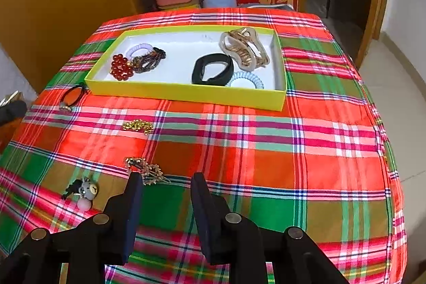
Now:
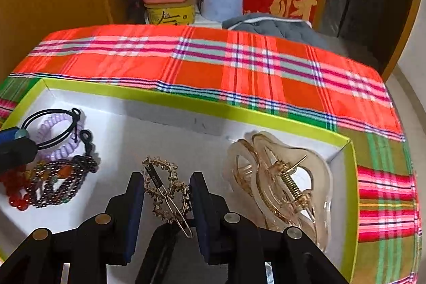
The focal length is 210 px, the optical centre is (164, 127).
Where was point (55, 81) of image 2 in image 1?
[134, 31]
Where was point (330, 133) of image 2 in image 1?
[264, 29]
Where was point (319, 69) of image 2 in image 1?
[271, 17]
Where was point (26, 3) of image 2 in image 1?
[67, 9]
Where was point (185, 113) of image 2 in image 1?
[201, 33]
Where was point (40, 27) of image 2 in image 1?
[79, 28]
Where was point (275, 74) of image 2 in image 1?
[244, 22]
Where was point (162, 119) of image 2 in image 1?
[191, 39]
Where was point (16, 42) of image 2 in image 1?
[56, 42]
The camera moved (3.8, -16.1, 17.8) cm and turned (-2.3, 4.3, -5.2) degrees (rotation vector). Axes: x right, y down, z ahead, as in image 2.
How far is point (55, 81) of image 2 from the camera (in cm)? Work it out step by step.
In image 1: (134, 31)
Lens distortion: too large to triangulate
Estimated depth ≈ 18.2 cm
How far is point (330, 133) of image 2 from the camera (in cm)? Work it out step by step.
In image 1: (264, 29)
Lens distortion: too large to triangulate
Estimated depth ≈ 11.2 cm
